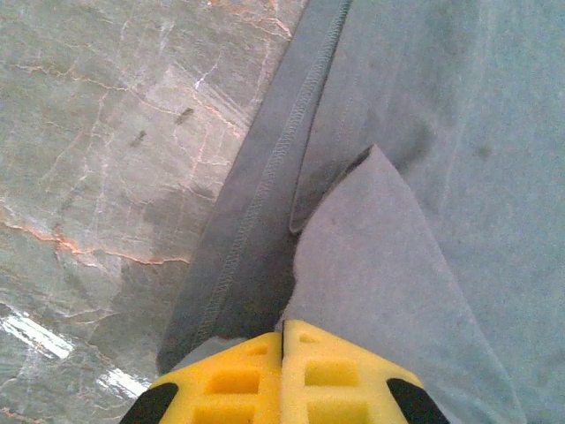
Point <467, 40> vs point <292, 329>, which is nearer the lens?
Point <292, 329>
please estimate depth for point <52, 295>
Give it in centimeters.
About 14.6cm
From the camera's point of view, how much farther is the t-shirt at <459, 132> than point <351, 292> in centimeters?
About 2.7cm
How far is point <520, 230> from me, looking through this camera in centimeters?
About 21.3cm
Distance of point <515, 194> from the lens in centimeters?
About 21.3cm
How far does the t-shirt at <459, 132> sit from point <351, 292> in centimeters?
About 11.4cm
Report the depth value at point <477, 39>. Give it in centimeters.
About 20.5cm
